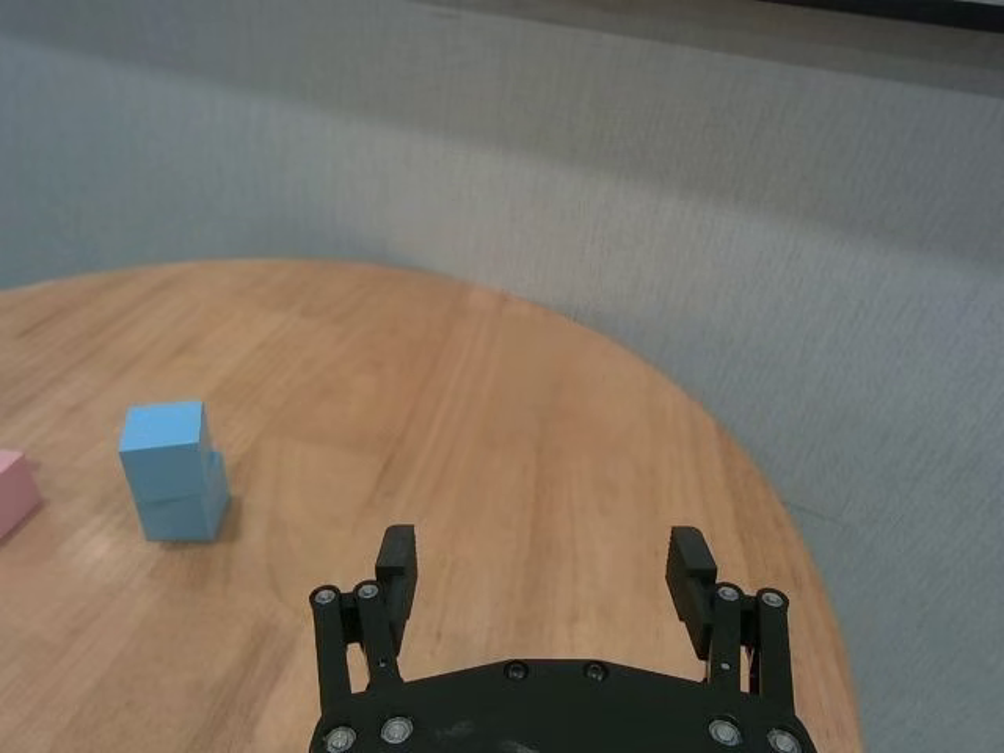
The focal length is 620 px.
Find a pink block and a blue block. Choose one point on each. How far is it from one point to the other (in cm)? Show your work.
Pink block: pixel (19, 493), depth ≈ 28.0 cm
Blue block: pixel (165, 446), depth ≈ 25.3 cm
Gap across the image ≈ 8.6 cm
Depth gap = 28.0 − 25.3 = 2.7 cm
Straight-line distance = √(gap across the image² + depth gap²) = √(8.6² + 2.7²) = 9.0 cm
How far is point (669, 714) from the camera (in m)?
0.106
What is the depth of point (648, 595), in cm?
28.9
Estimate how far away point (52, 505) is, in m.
0.294
